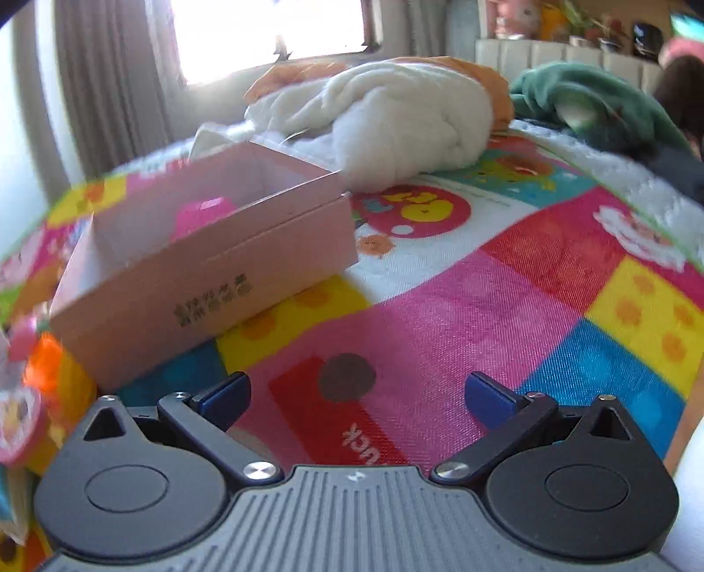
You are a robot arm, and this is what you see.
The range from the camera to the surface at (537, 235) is 23.4 cm.
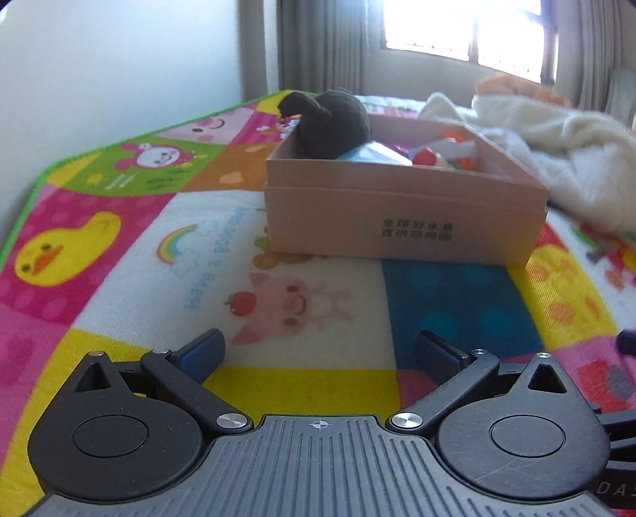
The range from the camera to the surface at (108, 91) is 37.4 cm.
